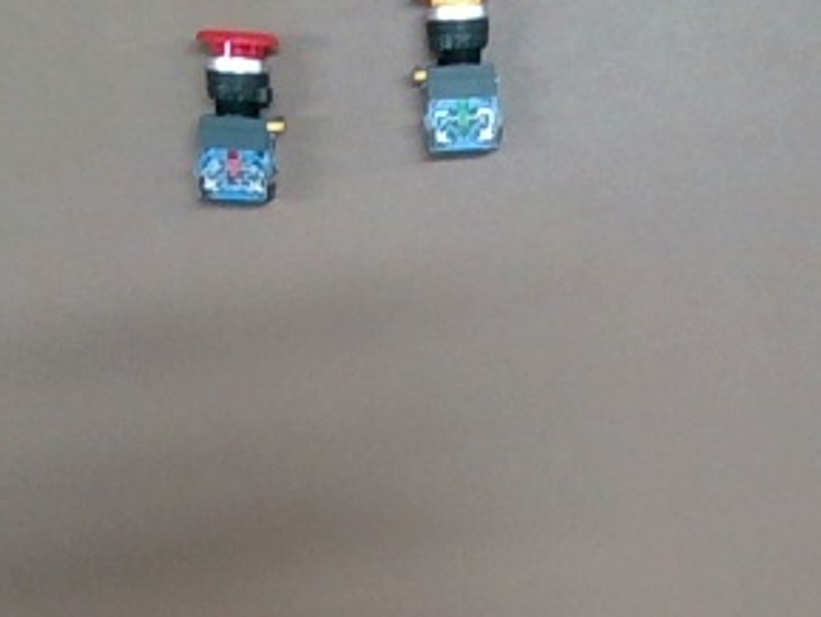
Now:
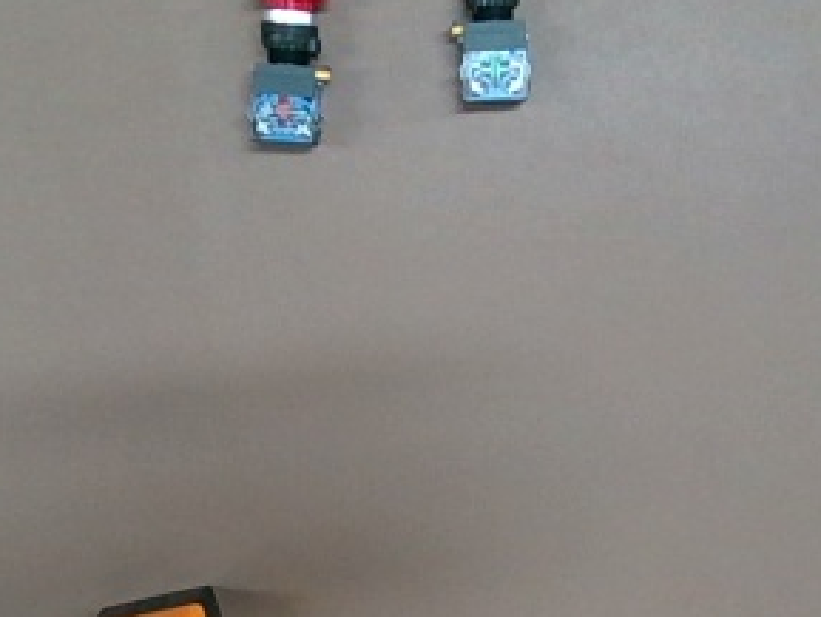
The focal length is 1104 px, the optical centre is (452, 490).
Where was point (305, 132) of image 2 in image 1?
[257, 188]
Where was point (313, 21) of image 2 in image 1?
[263, 68]
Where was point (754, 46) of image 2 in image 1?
[742, 85]
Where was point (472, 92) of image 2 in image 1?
[439, 143]
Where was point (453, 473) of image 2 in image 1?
[428, 543]
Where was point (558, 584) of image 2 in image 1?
out of view
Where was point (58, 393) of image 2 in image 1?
[1, 469]
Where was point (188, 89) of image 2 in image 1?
[130, 142]
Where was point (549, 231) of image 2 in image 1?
[525, 286]
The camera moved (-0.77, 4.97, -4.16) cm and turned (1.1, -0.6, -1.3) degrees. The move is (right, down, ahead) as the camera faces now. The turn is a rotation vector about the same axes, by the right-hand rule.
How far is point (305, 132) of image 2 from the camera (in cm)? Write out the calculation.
Match in image 1: (257, 188)
Lens distortion: small
With the camera's turn undone = (257, 188) rotated by (-1.1, 0.6, 1.3) degrees = (276, 207)
Parallax in y = 207 − 132 = 75 px
Pixels from centre = 207 − 490 = -283 px
Depth = (focal length × move down − pixels from centre × move ahead) / parallax = (1104 × 4.97 − (-283) × (-4.16)) / 75 = (5486.88 − 1177.28) / 75 = 4309.6 / 75 = 57.5 cm
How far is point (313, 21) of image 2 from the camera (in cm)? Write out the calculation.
Match in image 1: (263, 68)
Lens distortion: small
With the camera's turn undone = (263, 68) rotated by (-1.1, 0.6, 1.3) degrees = (285, 89)
Parallax in y = 89 − 21 = 68 px
Pixels from centre = 89 − 490 = -401 px
Depth = (focal length × move down − pixels from centre × move ahead) / parallax = (1104 × 4.97 − (-401) × (-4.16)) / 68 = (5486.88 − 1668.16) / 68 = 3818.72 / 68 = 56.2 cm
